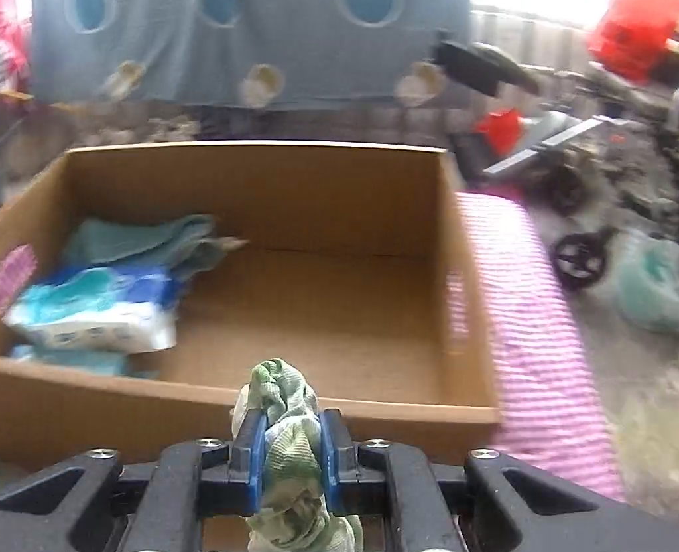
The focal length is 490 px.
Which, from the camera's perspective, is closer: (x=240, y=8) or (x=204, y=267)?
(x=204, y=267)

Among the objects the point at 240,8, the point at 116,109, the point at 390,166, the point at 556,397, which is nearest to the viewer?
the point at 556,397

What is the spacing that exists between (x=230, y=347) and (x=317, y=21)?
151.0 centimetres

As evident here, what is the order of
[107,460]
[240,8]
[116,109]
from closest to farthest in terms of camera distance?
1. [107,460]
2. [240,8]
3. [116,109]

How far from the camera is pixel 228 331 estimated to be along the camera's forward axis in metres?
0.397

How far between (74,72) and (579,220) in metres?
1.967

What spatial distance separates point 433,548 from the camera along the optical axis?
0.189ft

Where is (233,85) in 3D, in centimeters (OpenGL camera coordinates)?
(-38.4, 71.4, -173.4)

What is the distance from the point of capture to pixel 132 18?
1.580 metres

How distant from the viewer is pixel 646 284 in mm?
1040

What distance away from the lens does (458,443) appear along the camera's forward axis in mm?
210

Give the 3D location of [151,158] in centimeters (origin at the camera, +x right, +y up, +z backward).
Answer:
(-17.4, 11.2, -43.5)

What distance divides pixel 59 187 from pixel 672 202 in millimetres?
1256

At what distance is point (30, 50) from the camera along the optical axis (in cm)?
163.8

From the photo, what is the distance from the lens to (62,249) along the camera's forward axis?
44.0cm

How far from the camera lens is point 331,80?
66.74 inches

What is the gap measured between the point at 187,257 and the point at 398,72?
1.452 meters

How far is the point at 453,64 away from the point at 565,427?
1124mm

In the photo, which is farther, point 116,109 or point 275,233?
point 116,109

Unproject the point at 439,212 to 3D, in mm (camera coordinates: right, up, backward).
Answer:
(88, 55, -427)

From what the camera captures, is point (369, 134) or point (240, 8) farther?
point (369, 134)

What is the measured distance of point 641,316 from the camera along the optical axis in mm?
1069

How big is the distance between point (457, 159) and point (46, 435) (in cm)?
102.5
